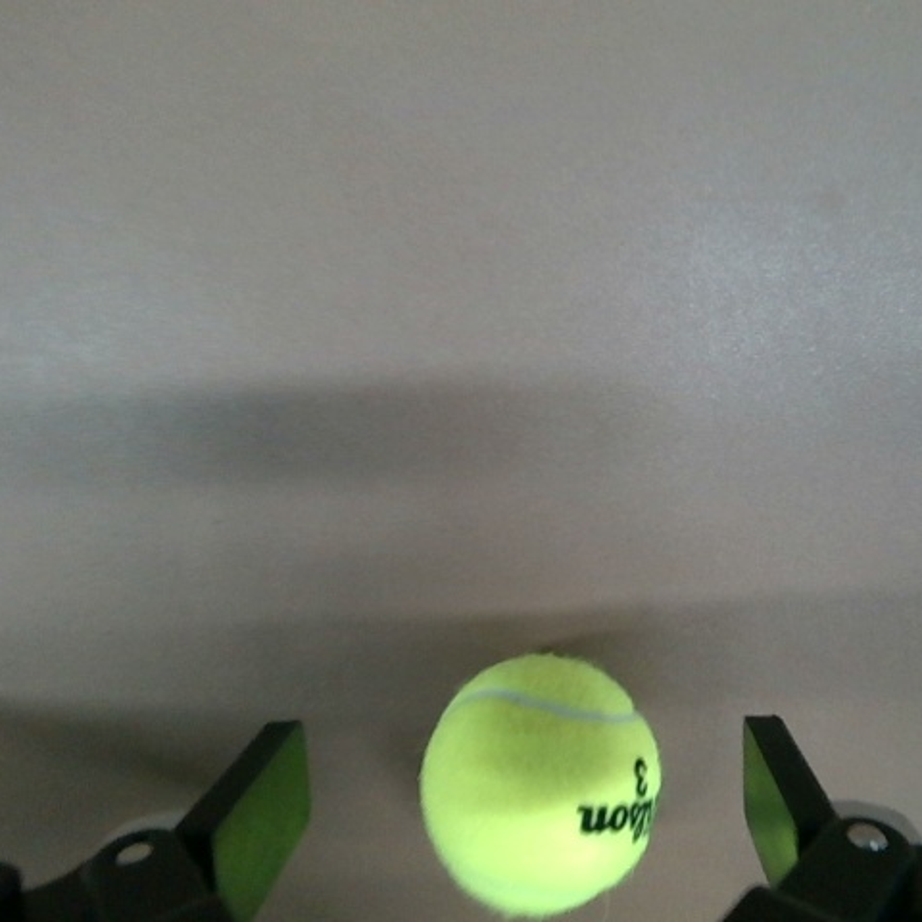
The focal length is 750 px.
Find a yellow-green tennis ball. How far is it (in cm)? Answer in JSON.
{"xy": [542, 759], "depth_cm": 18.9}
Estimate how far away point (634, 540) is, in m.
0.24
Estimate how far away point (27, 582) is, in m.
0.24
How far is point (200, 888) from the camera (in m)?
0.10
